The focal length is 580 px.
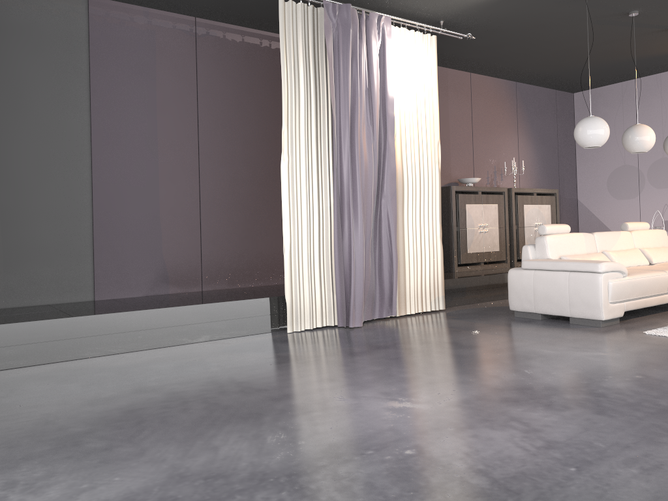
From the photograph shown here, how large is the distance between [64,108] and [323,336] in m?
2.96

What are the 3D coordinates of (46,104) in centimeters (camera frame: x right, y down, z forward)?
(-245, -100, 492)

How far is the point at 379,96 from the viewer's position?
534 cm

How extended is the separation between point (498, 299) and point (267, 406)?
4.45 m

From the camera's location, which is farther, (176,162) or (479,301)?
(479,301)

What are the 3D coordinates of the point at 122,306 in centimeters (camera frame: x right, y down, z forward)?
(-168, 67, 459)

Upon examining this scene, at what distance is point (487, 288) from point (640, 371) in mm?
3301

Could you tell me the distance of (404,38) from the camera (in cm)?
573

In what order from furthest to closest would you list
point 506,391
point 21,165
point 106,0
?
point 106,0, point 21,165, point 506,391

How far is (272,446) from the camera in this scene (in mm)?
2279

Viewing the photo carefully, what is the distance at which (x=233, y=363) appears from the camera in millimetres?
3774

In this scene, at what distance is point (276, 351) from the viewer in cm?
413

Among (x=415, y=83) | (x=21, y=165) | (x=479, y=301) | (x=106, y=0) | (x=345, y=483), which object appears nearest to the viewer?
(x=345, y=483)

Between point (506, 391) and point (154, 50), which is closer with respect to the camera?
point (506, 391)

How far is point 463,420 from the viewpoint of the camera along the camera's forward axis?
8.28 ft

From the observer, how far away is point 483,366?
138 inches

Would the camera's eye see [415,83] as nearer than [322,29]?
No

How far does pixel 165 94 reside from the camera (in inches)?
217

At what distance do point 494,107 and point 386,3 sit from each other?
3362 millimetres

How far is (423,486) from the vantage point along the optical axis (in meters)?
1.88

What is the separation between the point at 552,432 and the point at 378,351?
1760mm

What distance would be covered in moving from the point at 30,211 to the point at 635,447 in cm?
463

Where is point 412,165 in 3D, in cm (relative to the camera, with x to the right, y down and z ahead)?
(79, -57, 577)
